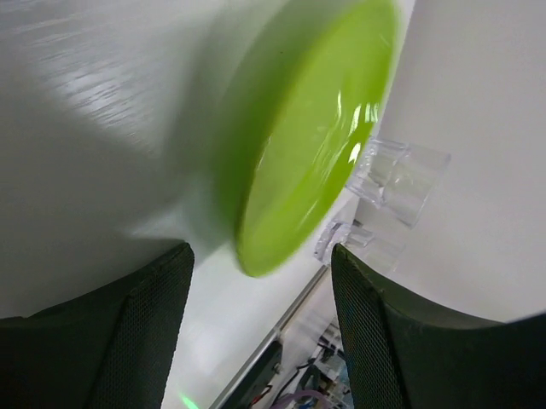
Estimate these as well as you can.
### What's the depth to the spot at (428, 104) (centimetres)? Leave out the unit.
30.3

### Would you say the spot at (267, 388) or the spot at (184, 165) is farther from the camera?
spot at (267, 388)

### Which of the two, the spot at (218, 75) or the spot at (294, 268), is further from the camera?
spot at (294, 268)

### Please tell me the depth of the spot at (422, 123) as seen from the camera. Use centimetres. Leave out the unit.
31.8

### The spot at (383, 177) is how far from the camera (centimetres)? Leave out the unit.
26.3

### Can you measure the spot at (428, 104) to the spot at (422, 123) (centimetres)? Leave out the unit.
2.0

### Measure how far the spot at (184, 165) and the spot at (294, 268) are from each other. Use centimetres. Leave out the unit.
20.0

